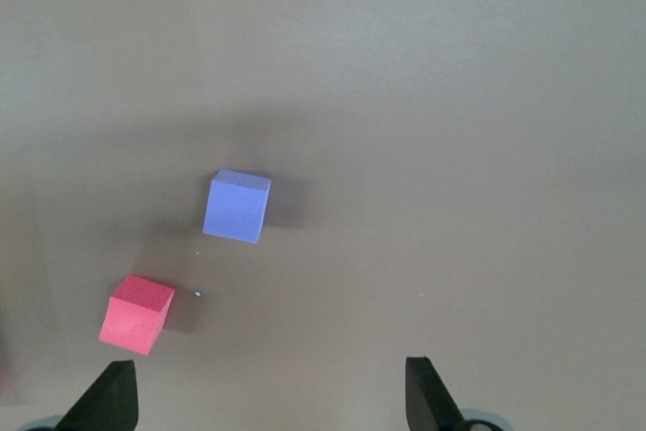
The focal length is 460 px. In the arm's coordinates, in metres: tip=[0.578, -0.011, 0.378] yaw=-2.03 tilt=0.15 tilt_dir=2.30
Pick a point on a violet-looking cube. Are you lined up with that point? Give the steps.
Violet-looking cube: pixel (236, 203)
Where the gripper would land: (307, 168)
Offset right in the image ≈ -0.073 m
Offset up in the image ≈ -0.027 m
Image right, in the arm's axes = (cos(yaw), sin(yaw)) = (cos(-2.03), sin(-2.03)) = (-0.443, -0.896)
Image up, in the arm's axes = (-sin(yaw), cos(yaw)) = (0.896, -0.443)
Move = offset right × image right + offset up × image up = -0.073 × (-0.443, -0.896) + (-0.027) × (0.896, -0.443) = (0.008, 0.077) m
Target = tip + move = (0.578, -0.011) + (0.008, 0.077) = (0.586, 0.066) m
Length of the move = √(0.008² + 0.077²) = 0.077 m
Lined up (within 0.02 m)? 0.077 ≥ 0.02, so no
